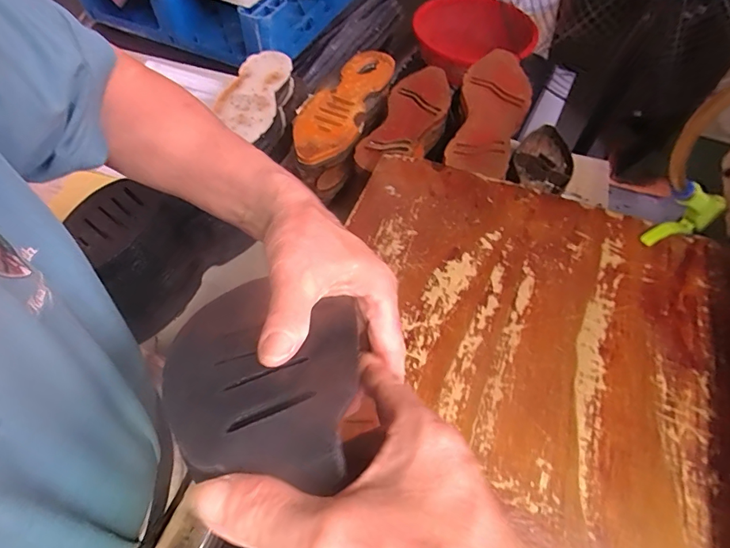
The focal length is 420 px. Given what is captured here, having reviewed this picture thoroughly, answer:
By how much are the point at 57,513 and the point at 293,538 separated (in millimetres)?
152

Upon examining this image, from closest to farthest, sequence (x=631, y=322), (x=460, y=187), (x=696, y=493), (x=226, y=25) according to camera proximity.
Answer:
(x=696, y=493) → (x=631, y=322) → (x=460, y=187) → (x=226, y=25)

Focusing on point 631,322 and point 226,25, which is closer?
point 631,322

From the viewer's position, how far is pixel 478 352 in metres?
0.396

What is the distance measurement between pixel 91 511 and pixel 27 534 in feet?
0.149

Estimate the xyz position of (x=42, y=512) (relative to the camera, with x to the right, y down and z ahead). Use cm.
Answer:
(-15.6, 11.6, 20.3)

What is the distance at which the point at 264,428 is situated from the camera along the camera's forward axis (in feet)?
0.602

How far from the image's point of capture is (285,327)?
206 mm

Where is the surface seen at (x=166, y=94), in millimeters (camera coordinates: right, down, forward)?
(-154, -140, 326)

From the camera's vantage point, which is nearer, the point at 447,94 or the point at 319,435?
the point at 319,435

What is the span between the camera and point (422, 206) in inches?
19.15

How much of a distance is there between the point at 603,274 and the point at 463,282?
147 mm

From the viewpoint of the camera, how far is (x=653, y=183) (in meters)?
1.740

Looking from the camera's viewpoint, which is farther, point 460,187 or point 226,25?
point 226,25

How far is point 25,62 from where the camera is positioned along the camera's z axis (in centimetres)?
24.7

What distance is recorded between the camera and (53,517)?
21.0 centimetres

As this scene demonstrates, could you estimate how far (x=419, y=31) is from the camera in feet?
4.274

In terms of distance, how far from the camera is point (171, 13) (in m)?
1.060

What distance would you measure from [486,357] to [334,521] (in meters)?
0.279

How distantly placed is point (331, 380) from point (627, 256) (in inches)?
15.63

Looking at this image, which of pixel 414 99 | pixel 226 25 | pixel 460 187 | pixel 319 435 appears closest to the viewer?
pixel 319 435

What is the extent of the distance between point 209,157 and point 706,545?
1.543 ft

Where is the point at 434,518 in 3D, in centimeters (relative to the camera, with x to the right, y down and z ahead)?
(2.4, 8.3, 14.3)
